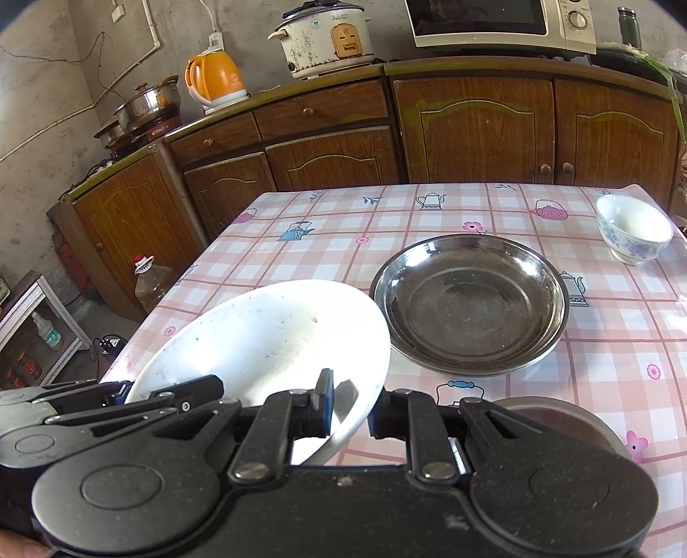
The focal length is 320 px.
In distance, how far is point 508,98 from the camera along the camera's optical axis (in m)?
0.52

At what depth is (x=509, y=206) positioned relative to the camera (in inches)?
18.40

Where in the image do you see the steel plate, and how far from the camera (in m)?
[470,303], 0.332 m

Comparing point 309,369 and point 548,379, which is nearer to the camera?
point 309,369

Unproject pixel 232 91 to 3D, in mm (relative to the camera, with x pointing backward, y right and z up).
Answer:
(-856, -374, 703)

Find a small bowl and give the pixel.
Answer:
(633,230)

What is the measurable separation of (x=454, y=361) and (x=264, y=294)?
178 mm

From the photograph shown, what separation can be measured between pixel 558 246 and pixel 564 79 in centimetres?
43.4

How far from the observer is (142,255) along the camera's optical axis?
0.97m

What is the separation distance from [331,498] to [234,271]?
0.49 m

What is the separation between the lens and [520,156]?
601 mm

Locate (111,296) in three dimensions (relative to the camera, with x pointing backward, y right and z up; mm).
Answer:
(-1196, -1077, 22)

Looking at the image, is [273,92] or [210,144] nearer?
[273,92]

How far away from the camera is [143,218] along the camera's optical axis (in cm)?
96.7

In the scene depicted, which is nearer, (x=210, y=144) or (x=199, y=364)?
(x=199, y=364)

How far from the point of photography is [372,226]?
1.660 feet

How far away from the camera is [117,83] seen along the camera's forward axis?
1194 millimetres

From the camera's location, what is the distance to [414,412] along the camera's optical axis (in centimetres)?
8.4

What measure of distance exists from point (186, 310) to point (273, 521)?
1.519 ft
